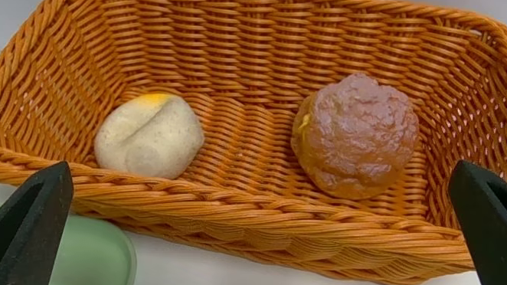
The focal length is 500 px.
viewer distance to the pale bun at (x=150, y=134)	293 millimeters.
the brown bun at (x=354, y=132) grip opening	73 millimeters.
